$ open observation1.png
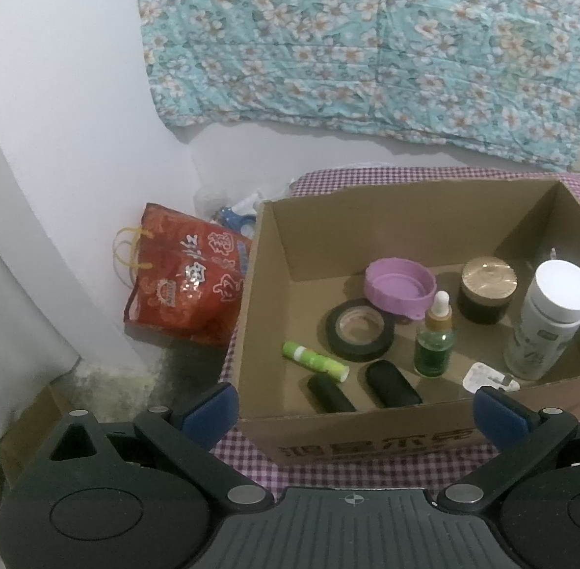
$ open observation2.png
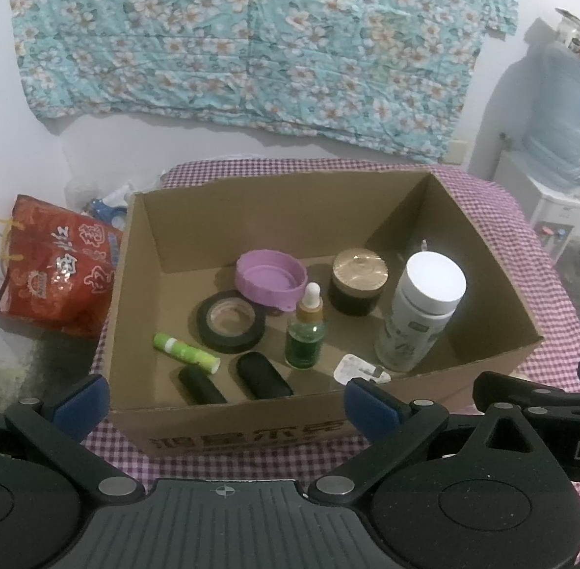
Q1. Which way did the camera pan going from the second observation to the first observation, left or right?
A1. left

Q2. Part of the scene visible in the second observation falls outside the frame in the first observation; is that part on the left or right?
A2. right

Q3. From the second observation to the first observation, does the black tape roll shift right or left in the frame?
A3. right

